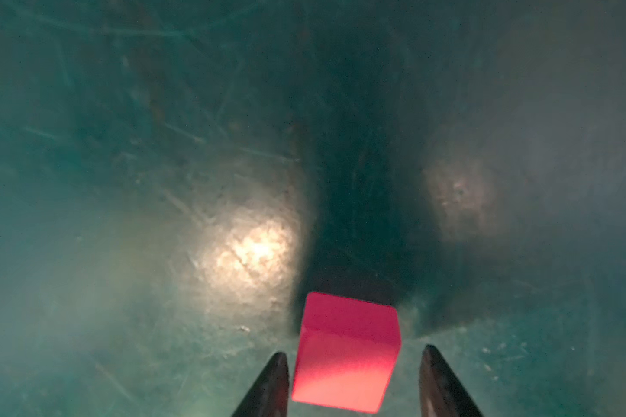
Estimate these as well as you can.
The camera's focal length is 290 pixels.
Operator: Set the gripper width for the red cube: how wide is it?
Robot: Best guess: 2.9 cm.
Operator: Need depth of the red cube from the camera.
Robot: Somewhere near 8.5 cm.
